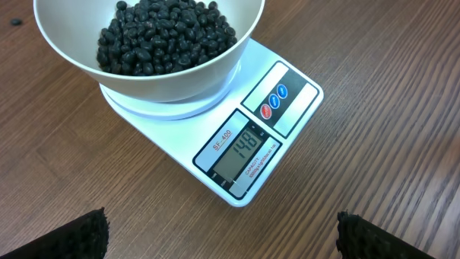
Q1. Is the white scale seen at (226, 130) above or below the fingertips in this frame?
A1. Above

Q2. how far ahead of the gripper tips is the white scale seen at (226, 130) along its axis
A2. About 13.9 centimeters

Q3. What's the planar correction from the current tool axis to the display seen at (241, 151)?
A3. 1.3 centimeters to the right, then 3.9 centimeters down

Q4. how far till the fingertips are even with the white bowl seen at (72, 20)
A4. About 15.7 centimeters

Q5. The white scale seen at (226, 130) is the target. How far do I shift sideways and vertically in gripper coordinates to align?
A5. 0.1 centimeters to the left, then 2.3 centimeters down

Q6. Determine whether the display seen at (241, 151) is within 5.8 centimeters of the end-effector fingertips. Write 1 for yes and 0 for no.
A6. 0

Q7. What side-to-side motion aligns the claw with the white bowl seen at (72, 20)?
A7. 13.0 centimeters to the left

